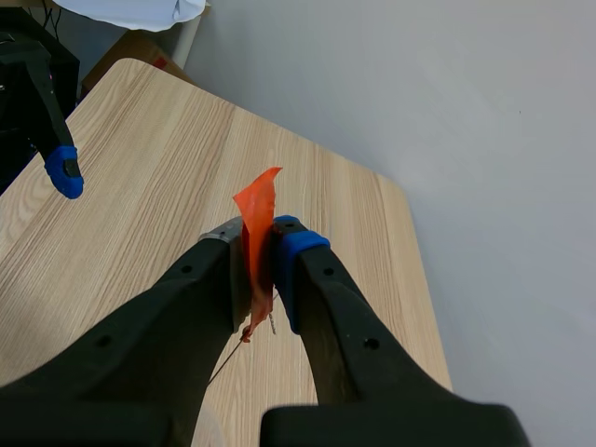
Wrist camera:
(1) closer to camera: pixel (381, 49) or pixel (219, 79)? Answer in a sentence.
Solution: Pixel (381, 49) is the nearer one.
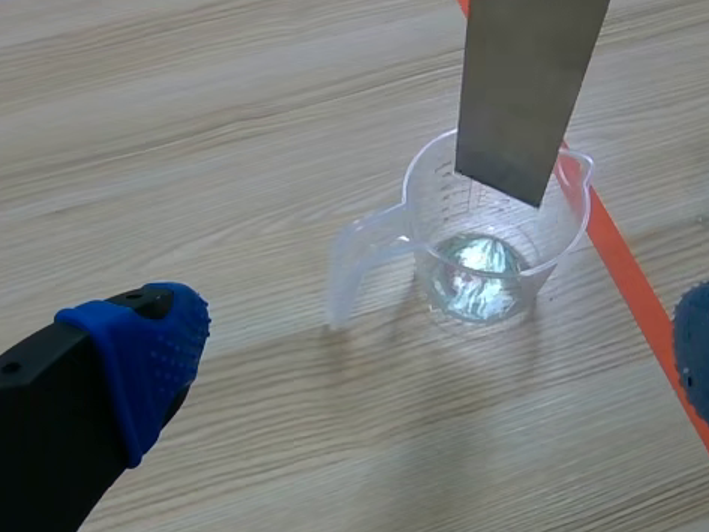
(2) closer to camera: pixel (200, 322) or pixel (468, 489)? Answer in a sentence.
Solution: Pixel (200, 322) is the nearer one.
